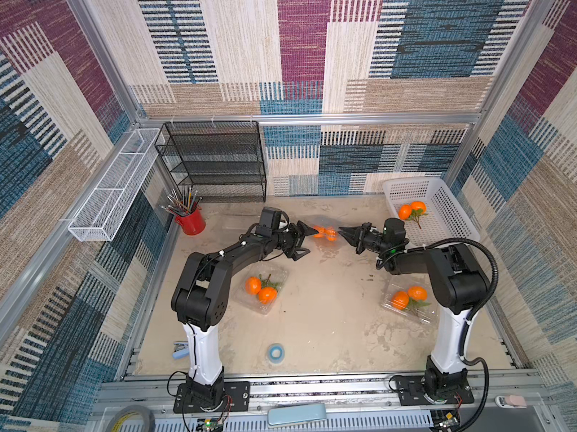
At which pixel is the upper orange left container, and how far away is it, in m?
(253, 283), 0.899 m
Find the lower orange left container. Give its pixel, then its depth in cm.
(266, 295), 88.0 cm
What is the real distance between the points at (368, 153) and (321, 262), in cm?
48.2
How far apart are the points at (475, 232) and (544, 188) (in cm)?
27.4
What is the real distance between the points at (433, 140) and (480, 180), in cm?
22.6
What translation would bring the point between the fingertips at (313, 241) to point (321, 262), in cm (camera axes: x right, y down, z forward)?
3.1, 8.3, 8.0
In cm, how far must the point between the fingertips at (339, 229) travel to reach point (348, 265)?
15.1
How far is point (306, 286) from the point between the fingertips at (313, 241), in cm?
15.7
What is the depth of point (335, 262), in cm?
102.8
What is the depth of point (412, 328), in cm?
86.4
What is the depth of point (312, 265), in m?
1.02
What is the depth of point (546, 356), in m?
0.75
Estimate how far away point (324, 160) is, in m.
1.13
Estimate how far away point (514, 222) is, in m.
0.85
